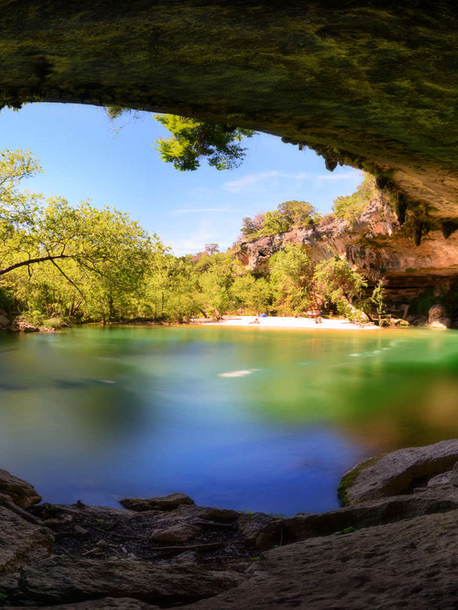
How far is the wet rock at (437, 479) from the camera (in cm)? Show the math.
Endpoints: (426, 485), (451, 475)
Physical span ~ 24.7 cm
Span in the image = sqrt((451 - 426)**2 + (485 - 475)**2) = 27 px
Focal length ~ 440 px
Distance = focal length * physical span / span in the image = 440 * 24.7 / 27 = 402.5 cm
